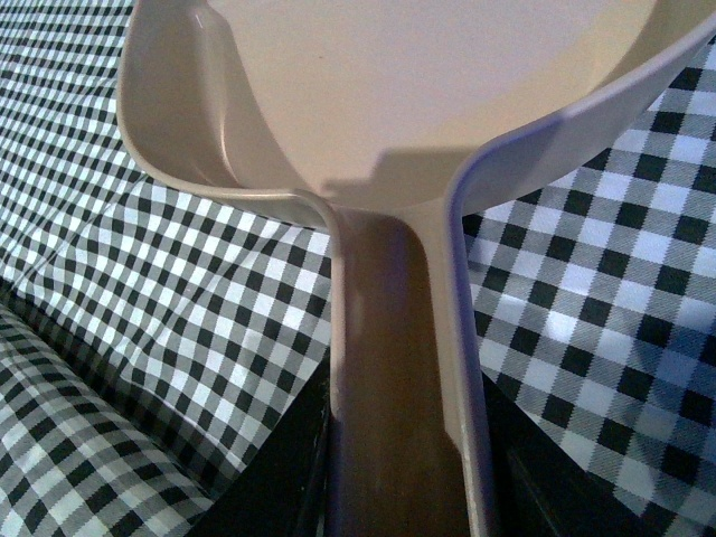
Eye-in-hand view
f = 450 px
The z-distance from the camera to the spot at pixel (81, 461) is 203 mm.
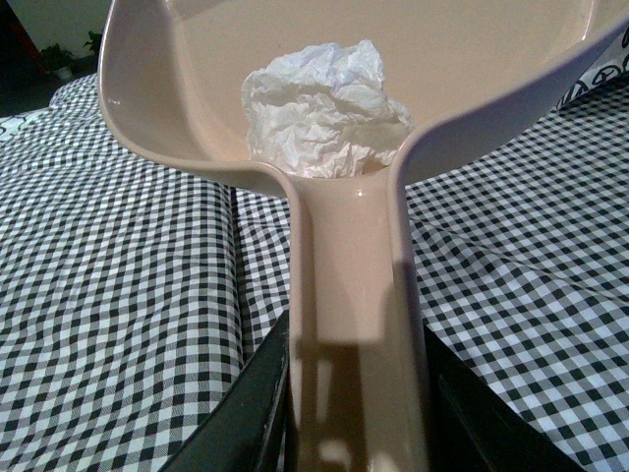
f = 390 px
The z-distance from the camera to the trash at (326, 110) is 142 mm.
